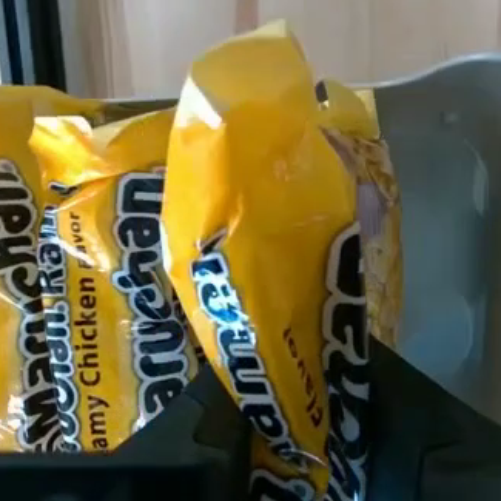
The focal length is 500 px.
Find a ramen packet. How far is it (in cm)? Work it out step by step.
Location: (262, 232)
Edges: (178, 292), (361, 278)
Apparent size = √((361 - 178)² + (292 - 278)²) = 184 px
Real size ≈ 2.7 cm
Distance from the camera = focal length · real size / apparent size = 500 · 2.7 / 184 = 7.3 cm
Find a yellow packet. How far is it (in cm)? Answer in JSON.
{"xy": [119, 333], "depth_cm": 12.0}
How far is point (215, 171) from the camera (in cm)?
6.7
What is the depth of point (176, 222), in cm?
7.2
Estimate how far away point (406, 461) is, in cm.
7.1
